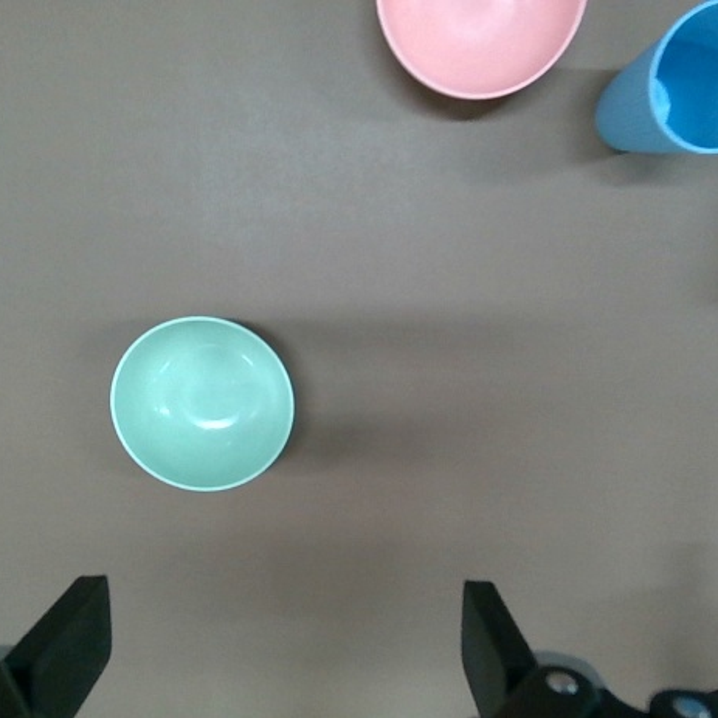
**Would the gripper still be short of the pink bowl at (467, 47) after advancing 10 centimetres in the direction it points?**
Yes

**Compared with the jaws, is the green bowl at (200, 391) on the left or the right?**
Left

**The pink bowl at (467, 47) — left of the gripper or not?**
No

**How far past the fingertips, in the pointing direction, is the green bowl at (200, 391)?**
Roughly 331 millimetres

